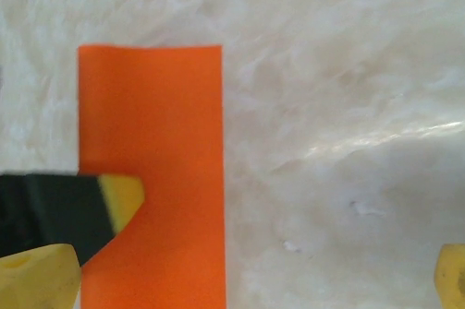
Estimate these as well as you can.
fingertip distance (the paper near (163, 122)):
16.7 centimetres.
